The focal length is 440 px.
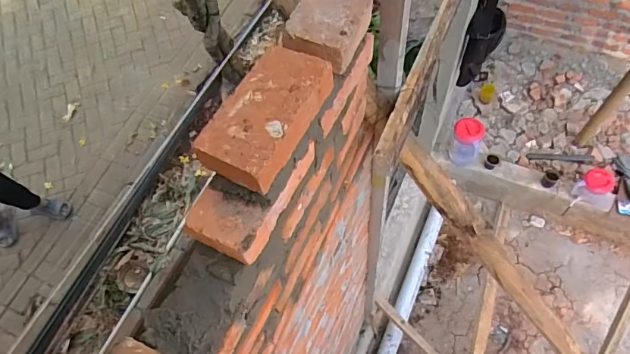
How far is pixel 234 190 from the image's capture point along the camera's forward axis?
470 millimetres

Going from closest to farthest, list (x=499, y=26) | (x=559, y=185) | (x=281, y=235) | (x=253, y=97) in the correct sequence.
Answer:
(x=253, y=97) < (x=281, y=235) < (x=499, y=26) < (x=559, y=185)

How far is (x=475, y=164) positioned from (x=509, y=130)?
0.377 meters

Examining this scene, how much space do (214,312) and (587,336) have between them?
232.7 cm

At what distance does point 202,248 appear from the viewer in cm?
49.1

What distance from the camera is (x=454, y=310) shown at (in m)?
2.318

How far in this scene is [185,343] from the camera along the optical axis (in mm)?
445

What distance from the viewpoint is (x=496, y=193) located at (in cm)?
245.7

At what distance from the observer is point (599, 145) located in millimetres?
2422

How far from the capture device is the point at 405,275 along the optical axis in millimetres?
2348

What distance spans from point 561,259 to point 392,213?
0.994 metres

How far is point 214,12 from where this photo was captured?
7.920 ft

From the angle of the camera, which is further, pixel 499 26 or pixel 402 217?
pixel 402 217

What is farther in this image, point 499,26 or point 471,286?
point 471,286

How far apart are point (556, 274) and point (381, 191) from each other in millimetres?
1750

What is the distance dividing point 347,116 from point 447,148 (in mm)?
2043

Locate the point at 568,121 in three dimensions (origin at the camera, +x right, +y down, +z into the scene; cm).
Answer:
(147.3, -32.2, 253.4)

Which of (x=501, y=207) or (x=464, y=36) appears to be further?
(x=501, y=207)

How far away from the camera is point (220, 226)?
0.464 meters

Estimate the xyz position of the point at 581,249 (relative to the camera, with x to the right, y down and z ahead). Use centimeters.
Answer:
(146.6, 39.6, 237.4)

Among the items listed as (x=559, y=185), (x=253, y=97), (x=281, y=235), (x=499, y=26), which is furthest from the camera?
(x=559, y=185)

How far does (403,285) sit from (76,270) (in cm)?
179.6

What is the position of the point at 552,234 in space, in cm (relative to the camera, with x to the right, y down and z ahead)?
(133.1, 32.3, 242.6)
